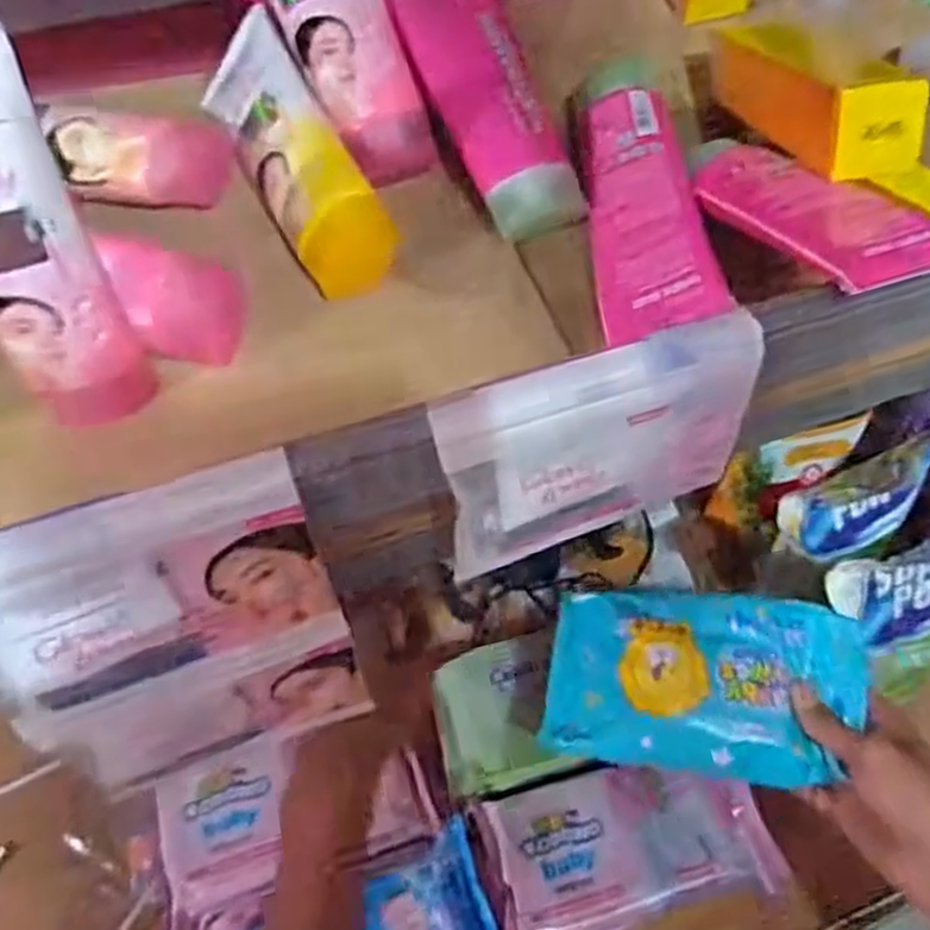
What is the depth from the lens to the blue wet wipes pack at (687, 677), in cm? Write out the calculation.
Opposite edges: (549, 661), (870, 708)
Actual size across the line of sight ≈ 19.3 cm
Size in pixels = √((870 − 549)² + (708 − 661)²) = 324 px
Focal length ≈ 910 px
Depth = focal length × actual size ÷ size in pixels = 910 × 19.3 ÷ 324 = 54.2 cm
